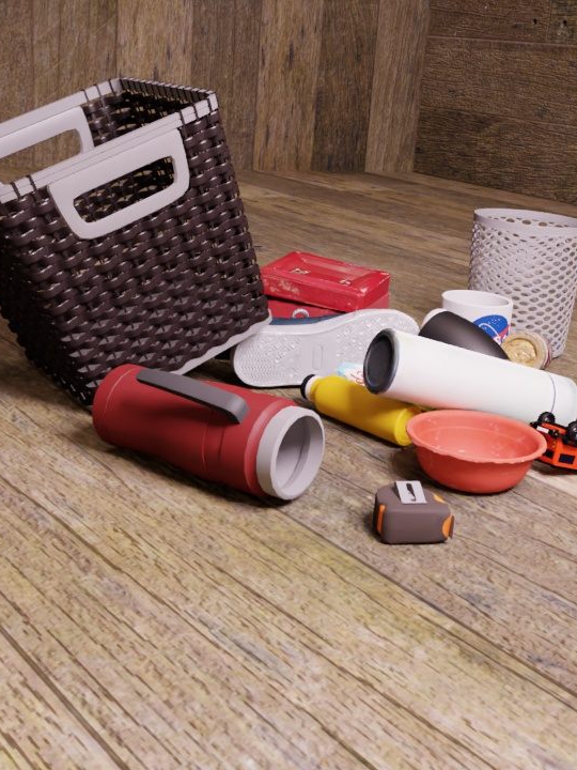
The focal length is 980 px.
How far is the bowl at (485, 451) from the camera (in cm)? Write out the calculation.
Edge pixels: (406, 429), (546, 449)
True size ~ 13.1 cm
Size in the image = sqrt((546 - 406)**2 + (449 - 429)**2) = 141 px
Depth = focal length * true size / size in the image = 980 * 13.1 / 141 = 91.0 cm
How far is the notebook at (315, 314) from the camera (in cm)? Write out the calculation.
Edge pixels: (269, 311), (388, 307)
True size ~ 17.6 cm
Size in the image = sqrt((388 - 269)**2 + (311 - 307)**2) = 119 px
Depth = focal length * true size / size in the image = 980 * 17.6 / 119 = 144.9 cm
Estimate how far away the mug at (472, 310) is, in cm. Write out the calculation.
Edge pixels: (430, 310), (509, 331)
True size ~ 10.4 cm
Size in the image = sqrt((509 - 430)**2 + (331 - 310)**2) = 82 px
Depth = focal length * true size / size in the image = 980 * 10.4 / 82 = 124.3 cm
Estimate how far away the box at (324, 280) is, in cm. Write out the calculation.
Edge pixels: (263, 285), (389, 279)
True size ~ 17.3 cm
Size in the image = sqrt((389 - 263)**2 + (285 - 279)**2) = 126 px
Depth = focal length * true size / size in the image = 980 * 17.3 / 126 = 134.6 cm
